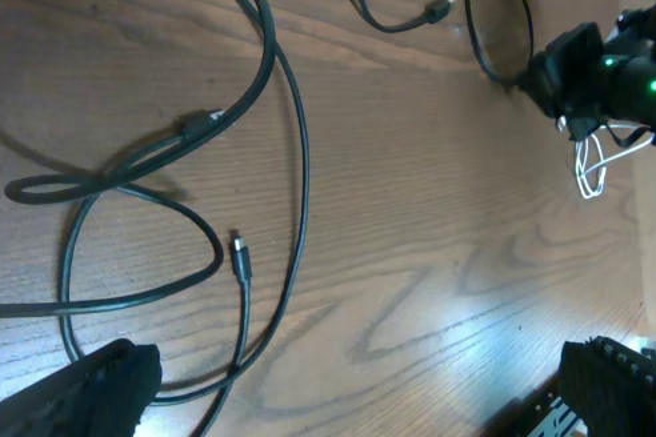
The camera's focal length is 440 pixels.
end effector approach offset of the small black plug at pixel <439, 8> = 14.9 inches
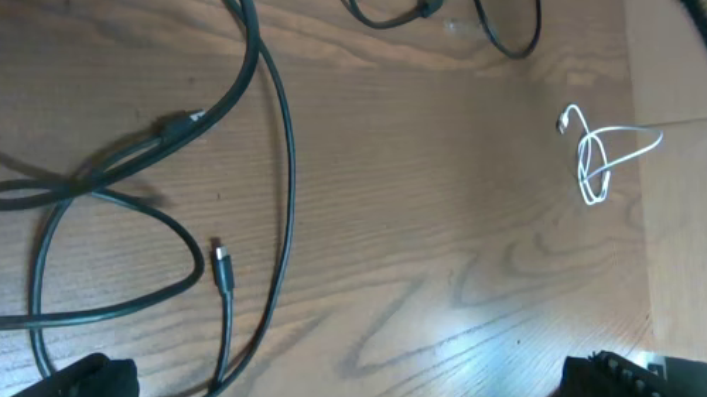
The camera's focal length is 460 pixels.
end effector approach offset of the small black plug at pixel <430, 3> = 14.8 inches
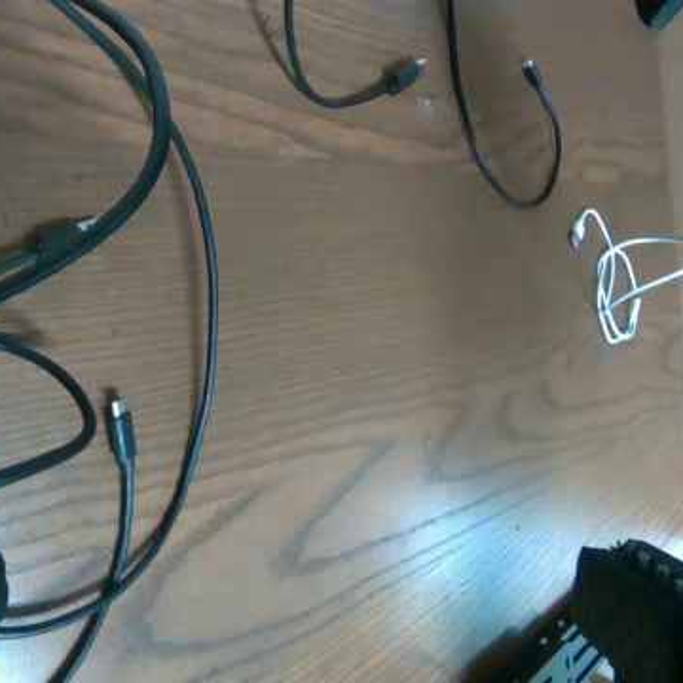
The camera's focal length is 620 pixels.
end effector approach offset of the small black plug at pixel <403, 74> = 14.9 inches
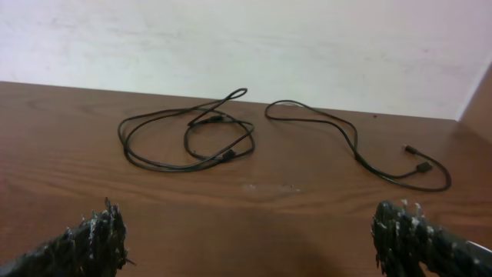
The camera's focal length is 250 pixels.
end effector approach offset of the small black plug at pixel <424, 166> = 10.9 inches
